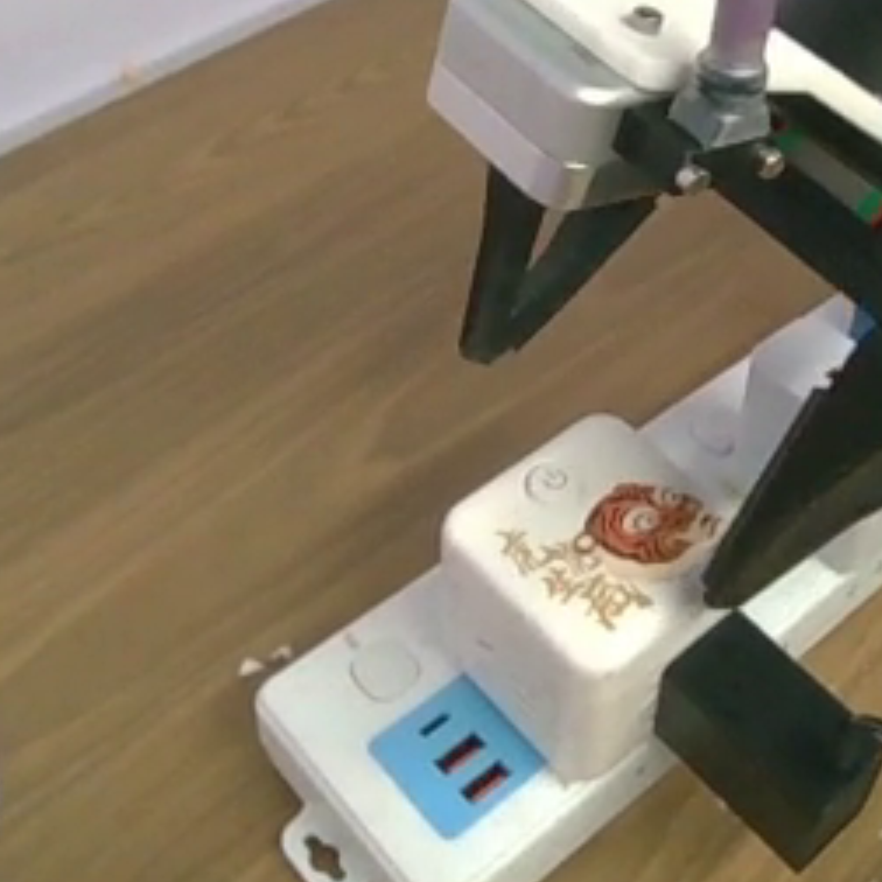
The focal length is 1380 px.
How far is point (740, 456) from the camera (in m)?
0.399
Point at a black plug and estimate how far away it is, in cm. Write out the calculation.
Pixel: (771, 740)
Opposite edges: (680, 656), (850, 816)
Size in pixels = √((850 − 680)² + (816 − 656)²) = 233 px
True size ≈ 5.1 cm
Depth = focal length × true size / size in pixels = 1380 × 5.1 / 233 = 30.2 cm
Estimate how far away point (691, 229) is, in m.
0.536
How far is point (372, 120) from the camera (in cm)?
57.8
